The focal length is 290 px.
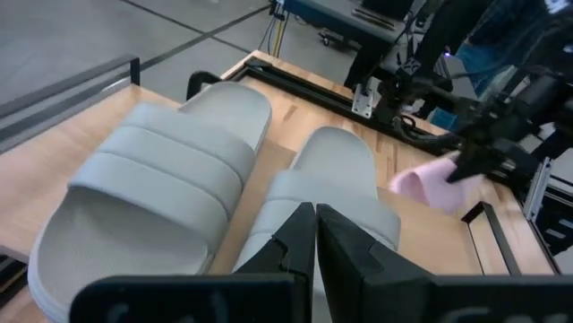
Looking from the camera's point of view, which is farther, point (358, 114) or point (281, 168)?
point (358, 114)

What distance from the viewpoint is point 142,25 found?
7.473 feet

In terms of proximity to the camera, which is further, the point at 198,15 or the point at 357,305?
the point at 198,15

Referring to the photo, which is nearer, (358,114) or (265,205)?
(265,205)

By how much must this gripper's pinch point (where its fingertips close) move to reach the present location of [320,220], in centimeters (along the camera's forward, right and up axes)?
(-2.0, 0.0, 0.2)

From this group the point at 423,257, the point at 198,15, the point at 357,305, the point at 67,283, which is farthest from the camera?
the point at 198,15

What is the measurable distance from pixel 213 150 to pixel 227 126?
0.086 metres

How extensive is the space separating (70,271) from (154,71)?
6.301 ft

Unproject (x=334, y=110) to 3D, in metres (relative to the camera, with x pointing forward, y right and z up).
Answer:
(0.749, 0.117, 0.138)

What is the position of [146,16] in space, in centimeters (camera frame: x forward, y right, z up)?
(243.2, -120.9, 124.9)

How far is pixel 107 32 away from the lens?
202.5 centimetres

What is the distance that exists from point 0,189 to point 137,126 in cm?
10.5

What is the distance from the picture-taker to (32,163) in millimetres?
218

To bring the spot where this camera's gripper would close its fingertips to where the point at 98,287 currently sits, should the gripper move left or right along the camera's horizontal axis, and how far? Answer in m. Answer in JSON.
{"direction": "left", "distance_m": 0.033}

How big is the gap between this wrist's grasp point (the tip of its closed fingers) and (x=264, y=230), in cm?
8.3

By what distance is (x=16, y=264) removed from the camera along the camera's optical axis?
11.17 inches

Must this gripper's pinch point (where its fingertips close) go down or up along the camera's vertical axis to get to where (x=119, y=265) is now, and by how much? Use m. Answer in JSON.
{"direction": "down", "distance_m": 0.041}

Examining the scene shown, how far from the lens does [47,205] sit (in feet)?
0.654

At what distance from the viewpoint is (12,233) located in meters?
0.181

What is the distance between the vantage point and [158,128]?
19.8 cm

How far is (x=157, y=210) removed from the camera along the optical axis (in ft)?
0.547

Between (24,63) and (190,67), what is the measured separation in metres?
0.865

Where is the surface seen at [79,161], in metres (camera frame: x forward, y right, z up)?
(0.234, -0.171, 0.002)

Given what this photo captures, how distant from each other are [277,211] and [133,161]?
95mm

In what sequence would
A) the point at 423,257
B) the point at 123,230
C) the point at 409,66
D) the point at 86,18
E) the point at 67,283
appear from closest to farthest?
the point at 67,283 → the point at 123,230 → the point at 423,257 → the point at 409,66 → the point at 86,18

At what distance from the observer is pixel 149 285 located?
0.113 feet

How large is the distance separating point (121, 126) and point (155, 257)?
9.1cm
